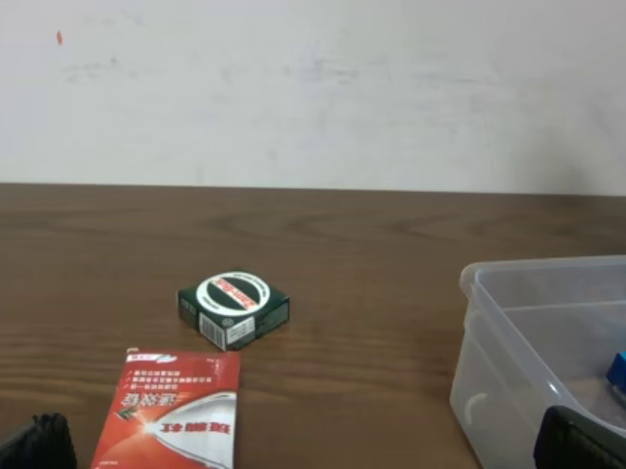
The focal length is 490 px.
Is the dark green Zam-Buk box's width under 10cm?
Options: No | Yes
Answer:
Yes
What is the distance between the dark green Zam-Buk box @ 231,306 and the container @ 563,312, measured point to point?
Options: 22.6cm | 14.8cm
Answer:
22.6cm
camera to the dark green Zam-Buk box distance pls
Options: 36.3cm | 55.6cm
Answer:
36.3cm
